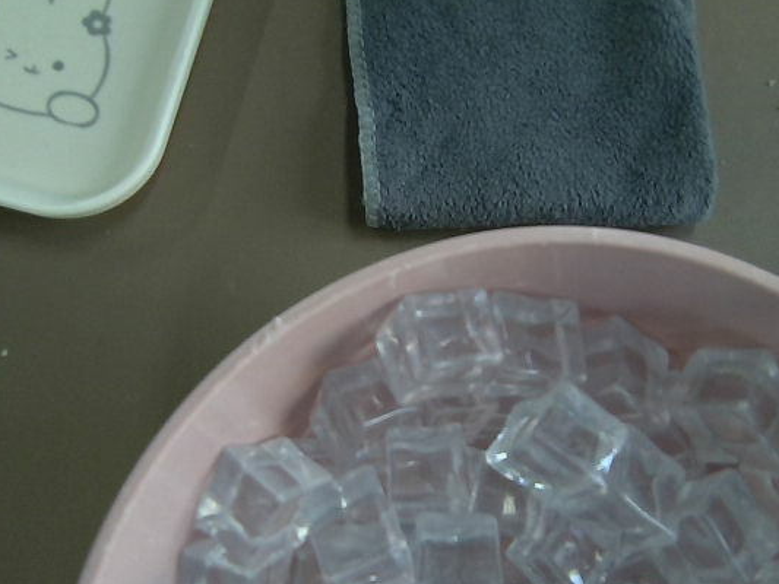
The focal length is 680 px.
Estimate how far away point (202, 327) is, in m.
0.233
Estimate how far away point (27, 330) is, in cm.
23.1
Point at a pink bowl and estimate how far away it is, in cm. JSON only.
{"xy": [692, 295], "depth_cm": 16.0}
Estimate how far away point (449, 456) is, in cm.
17.1
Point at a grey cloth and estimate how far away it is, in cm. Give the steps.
Location: (519, 101)
Endpoints: (356, 105), (704, 102)
Apparent size = √((704 - 356)² + (105 - 102)²) = 348 px
True size ≈ 12.0 cm
Distance from the camera = focal length × true size / apparent size = 680 × 12.0 / 348 = 23.4 cm
